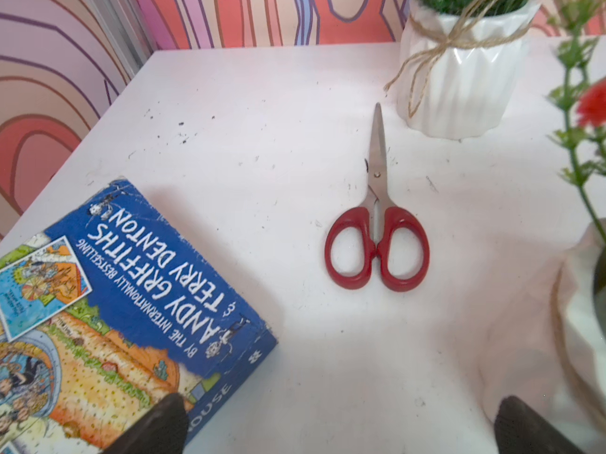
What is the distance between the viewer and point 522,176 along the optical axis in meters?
0.212

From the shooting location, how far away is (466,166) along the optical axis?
22.6 centimetres

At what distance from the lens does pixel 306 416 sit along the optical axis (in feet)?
0.490

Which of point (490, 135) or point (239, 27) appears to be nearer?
point (490, 135)

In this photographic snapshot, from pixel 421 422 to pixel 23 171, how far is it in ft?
1.258

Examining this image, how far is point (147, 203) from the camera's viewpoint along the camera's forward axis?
0.198 m

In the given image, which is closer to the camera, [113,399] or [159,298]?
[113,399]

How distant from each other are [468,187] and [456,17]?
0.102 m

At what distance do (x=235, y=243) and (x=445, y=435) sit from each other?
0.157 meters

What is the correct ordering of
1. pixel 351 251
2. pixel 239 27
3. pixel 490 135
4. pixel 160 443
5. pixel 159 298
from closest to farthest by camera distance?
pixel 160 443 < pixel 159 298 < pixel 351 251 < pixel 490 135 < pixel 239 27

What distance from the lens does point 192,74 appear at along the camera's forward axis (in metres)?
0.364

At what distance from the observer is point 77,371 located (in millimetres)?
153

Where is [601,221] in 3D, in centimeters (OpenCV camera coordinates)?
(9.3, -0.2, 8.9)

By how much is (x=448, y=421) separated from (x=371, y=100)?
0.249 m

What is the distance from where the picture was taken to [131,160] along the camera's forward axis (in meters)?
0.287

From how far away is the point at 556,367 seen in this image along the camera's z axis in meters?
0.088

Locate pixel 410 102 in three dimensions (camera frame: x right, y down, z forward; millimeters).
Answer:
(84, -91, 240)

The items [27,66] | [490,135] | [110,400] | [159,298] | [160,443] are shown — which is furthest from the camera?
[27,66]

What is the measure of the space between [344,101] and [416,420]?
0.250 m

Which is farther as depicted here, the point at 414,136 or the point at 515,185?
the point at 414,136

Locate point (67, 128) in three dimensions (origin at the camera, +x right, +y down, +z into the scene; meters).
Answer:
(-0.243, -0.097, 0.362)

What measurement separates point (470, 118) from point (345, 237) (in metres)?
0.133

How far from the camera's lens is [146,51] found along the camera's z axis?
1.402 ft
